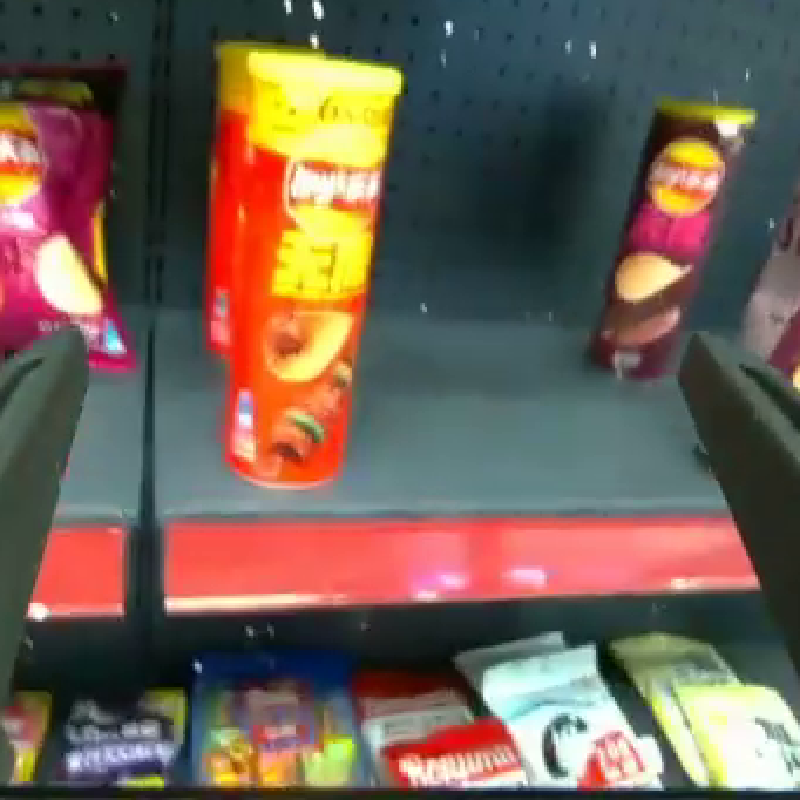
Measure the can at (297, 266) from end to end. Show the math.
True span ≈ 21.0 cm
Edge pixels: (267, 484), (326, 59)
Span in pixels = √((326 - 267)² + (484 - 59)²) = 429 px
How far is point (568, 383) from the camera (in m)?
0.597
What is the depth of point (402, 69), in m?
0.608
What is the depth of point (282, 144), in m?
0.342
